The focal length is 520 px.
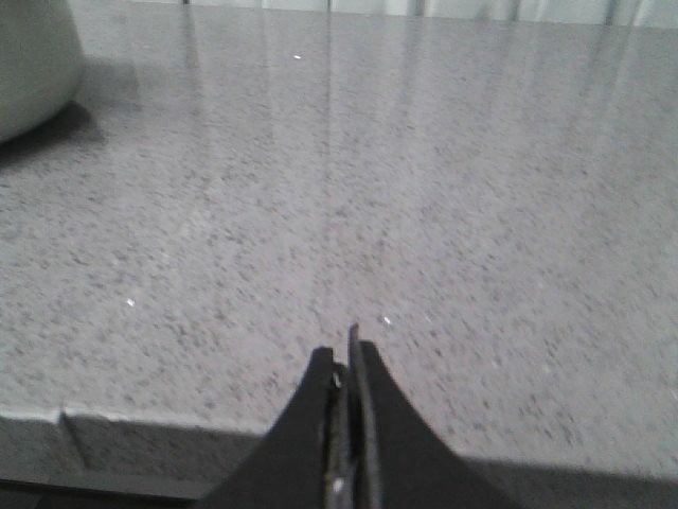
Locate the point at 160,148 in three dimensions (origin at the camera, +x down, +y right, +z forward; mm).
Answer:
(-64, -119, 357)

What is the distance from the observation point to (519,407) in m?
0.191

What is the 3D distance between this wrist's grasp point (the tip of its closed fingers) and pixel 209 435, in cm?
9.0

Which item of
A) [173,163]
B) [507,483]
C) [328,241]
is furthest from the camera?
[173,163]

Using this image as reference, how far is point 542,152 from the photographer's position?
1.199 ft

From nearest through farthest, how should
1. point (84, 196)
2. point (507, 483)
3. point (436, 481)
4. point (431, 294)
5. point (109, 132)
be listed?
point (436, 481)
point (507, 483)
point (431, 294)
point (84, 196)
point (109, 132)

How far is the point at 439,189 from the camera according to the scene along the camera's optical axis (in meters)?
0.320

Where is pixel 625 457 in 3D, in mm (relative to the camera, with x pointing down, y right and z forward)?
(72, 97, 176)

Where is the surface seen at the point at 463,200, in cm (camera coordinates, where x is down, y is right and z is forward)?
(-2.5, 7.6, 31.0)

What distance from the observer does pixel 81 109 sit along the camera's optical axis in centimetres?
41.0

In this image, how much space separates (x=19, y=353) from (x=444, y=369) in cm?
16.8

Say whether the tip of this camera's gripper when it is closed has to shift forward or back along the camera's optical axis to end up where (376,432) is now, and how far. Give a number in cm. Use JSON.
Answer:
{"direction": "back", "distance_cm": 3.8}

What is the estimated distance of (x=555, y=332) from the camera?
0.732 ft

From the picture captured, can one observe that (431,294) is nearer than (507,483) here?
No

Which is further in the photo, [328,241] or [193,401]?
[328,241]

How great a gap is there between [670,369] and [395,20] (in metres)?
0.571

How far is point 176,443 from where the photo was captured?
7.42 inches

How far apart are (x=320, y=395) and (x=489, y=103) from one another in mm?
400

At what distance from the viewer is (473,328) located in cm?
22.4

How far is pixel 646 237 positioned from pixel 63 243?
30.6 centimetres

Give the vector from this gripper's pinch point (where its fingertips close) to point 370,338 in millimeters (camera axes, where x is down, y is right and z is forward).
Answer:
(8, 11, 101)

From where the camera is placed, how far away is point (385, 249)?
10.55 inches

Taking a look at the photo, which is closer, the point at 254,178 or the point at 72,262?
the point at 72,262

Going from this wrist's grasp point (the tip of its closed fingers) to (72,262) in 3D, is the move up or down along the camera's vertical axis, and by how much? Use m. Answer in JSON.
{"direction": "up", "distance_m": 0.022}

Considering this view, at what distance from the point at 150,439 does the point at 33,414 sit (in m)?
0.041

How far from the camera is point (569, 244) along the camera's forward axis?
0.276 m

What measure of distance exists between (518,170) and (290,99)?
0.199 meters
